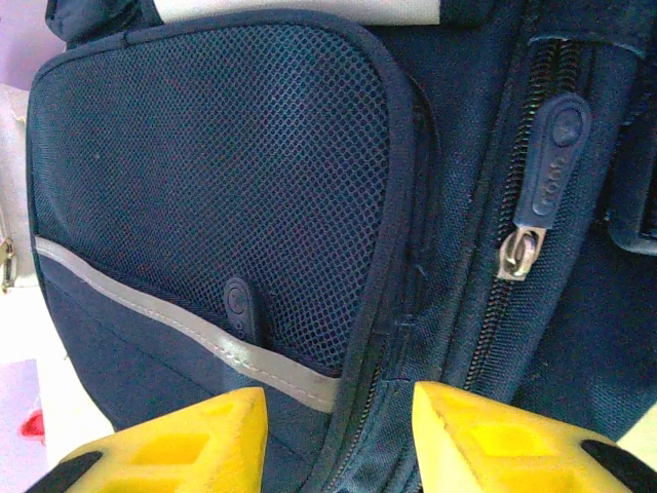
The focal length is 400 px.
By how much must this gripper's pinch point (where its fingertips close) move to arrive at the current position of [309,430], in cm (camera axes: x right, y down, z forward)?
(-0.8, 1.4, 1.6)

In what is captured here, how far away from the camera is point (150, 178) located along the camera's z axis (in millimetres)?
154

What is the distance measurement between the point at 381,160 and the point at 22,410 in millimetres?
697

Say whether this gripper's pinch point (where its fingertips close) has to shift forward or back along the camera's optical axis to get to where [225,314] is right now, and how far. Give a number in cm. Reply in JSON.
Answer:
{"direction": "forward", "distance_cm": 3.2}

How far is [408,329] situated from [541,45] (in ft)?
0.251

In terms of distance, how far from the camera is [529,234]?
3.84 inches

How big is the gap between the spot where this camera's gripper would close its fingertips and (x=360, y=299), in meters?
0.025

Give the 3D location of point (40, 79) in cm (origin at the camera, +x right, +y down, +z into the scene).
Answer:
(-15.6, -9.0, 21.2)

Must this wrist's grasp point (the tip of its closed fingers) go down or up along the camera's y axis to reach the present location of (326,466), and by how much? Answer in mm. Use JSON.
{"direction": "down", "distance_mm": 24}

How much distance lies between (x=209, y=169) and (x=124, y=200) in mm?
59

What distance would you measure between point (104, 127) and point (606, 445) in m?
0.198

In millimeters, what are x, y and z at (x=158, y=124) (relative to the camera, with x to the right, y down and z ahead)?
(-65, -46, 149)

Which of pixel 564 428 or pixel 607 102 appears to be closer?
pixel 564 428

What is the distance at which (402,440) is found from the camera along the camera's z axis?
0.387 ft

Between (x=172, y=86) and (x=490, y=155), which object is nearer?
(x=490, y=155)

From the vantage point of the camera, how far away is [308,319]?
0.108 m

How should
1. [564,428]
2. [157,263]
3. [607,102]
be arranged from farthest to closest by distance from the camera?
[157,263] → [607,102] → [564,428]

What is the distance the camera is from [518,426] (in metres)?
0.070

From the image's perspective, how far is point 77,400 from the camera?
44.5cm

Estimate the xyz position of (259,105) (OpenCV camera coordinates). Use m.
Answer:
(-0.021, -0.041, 0.115)

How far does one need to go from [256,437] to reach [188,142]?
0.099m

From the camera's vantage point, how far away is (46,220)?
0.726ft

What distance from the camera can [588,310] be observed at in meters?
0.102

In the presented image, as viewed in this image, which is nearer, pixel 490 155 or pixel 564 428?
pixel 564 428

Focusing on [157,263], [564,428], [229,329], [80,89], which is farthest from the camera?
[80,89]

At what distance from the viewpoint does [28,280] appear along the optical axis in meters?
0.327

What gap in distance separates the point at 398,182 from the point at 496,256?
0.032m
